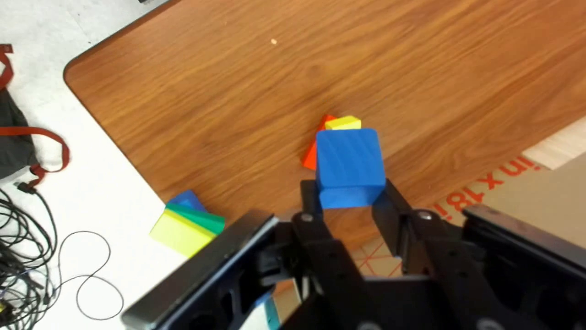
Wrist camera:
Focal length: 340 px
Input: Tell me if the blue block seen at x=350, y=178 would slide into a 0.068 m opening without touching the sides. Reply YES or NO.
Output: YES
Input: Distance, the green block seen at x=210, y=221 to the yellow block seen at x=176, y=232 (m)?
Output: 0.033
